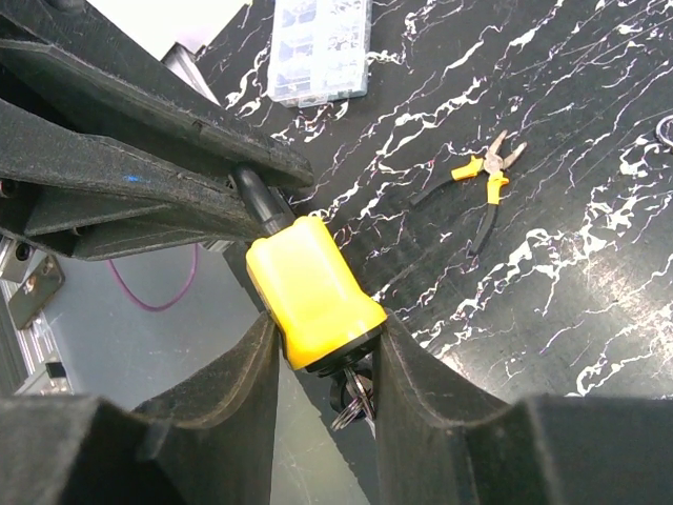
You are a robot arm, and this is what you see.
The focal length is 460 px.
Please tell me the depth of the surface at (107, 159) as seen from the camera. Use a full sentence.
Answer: From the lens, the surface at (107, 159) is about 11.1 cm away.
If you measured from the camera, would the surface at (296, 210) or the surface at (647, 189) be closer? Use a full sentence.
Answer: Depth-wise, of the surface at (296, 210) and the surface at (647, 189), the nearer is the surface at (647, 189).
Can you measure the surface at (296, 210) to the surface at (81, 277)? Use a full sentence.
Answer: The distance separating the surface at (296, 210) and the surface at (81, 277) is roughly 44.0 cm.
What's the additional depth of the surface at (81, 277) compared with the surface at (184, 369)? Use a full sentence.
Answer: Depth-wise, the surface at (81, 277) exceeds the surface at (184, 369) by 13.1 cm.
